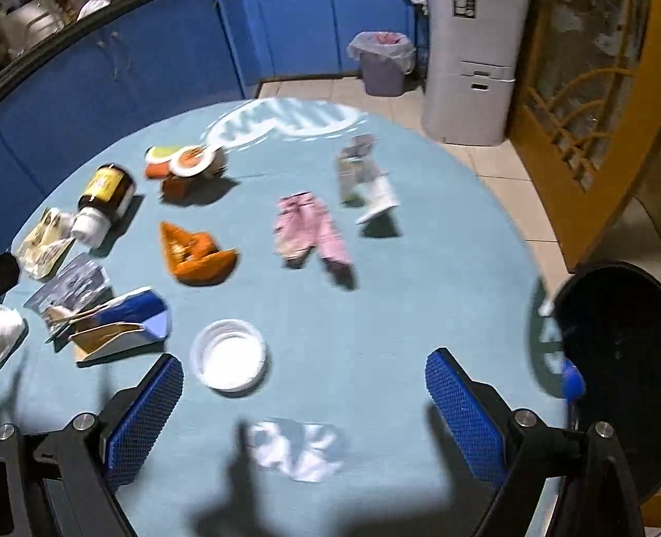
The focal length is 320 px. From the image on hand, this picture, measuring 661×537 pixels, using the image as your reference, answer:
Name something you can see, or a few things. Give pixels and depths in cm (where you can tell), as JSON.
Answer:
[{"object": "brown bottle", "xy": [103, 198], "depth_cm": 20.6}, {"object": "wooden door", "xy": [611, 66]}, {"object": "grey lined bin", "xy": [384, 62], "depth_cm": 124.0}, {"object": "orange wrapper", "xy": [197, 252], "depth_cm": 18.9}, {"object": "white lid", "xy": [229, 354], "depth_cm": 16.9}, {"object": "black bin", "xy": [626, 379]}]

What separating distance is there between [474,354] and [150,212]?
0.869ft

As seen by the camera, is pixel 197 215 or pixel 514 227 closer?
pixel 514 227

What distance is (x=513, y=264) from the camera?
0.621 feet

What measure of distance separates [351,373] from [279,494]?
0.243 feet

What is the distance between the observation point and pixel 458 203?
0.22 metres

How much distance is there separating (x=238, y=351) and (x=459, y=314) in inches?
5.04

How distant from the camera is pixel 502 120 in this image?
104.6 centimetres

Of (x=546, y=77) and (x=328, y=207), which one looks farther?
(x=546, y=77)

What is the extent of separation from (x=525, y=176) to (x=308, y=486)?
1.29 meters

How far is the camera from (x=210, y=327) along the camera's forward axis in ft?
0.56

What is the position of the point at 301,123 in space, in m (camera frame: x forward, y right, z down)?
(0.290, -0.026, -0.143)

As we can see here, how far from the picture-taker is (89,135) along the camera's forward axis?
49.3cm

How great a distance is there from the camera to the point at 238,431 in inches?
5.77

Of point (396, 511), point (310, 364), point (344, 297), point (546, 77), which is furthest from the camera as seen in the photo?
point (546, 77)

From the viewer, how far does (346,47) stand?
1376 millimetres

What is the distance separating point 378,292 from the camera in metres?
0.19

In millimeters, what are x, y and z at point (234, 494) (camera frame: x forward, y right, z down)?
(127, -46, 116)
